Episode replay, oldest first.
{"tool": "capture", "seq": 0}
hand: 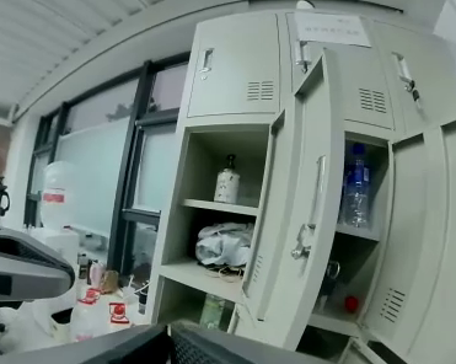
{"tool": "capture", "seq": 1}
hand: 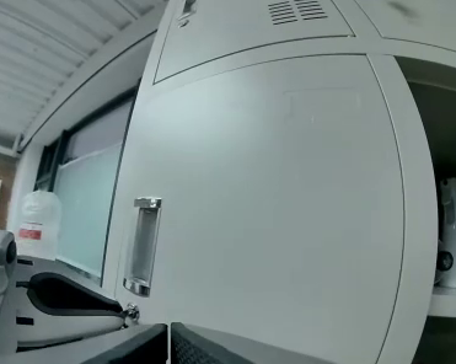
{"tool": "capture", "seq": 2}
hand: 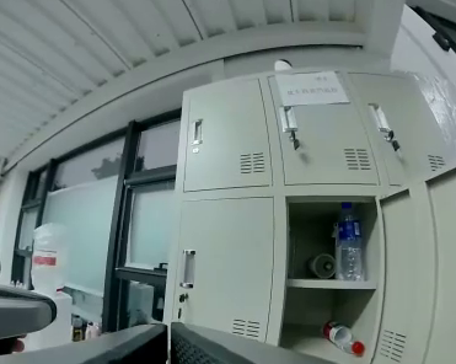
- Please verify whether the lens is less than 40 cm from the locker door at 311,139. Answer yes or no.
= No.
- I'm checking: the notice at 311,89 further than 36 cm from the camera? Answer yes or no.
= Yes.
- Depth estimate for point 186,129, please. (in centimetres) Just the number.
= 68.1
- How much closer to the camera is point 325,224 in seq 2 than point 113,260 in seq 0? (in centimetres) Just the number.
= 57.5
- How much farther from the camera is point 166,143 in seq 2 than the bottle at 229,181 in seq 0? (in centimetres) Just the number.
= 119.0
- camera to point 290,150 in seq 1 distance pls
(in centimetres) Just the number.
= 16.3
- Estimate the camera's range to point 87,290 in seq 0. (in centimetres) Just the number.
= 87.4
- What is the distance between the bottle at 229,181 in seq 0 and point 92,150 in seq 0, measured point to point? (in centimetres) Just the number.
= 204.1
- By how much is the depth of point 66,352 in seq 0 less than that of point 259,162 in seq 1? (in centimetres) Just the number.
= 13.6
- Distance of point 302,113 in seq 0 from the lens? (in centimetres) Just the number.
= 35.3
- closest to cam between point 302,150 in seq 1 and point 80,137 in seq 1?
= point 302,150 in seq 1
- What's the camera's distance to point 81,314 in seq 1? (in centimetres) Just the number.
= 9.3
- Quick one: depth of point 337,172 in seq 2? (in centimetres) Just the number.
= 51.3
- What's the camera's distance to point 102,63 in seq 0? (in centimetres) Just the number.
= 172.1
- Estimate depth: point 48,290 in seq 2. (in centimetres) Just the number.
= 71.9
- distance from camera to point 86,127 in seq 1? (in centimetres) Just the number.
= 206.0
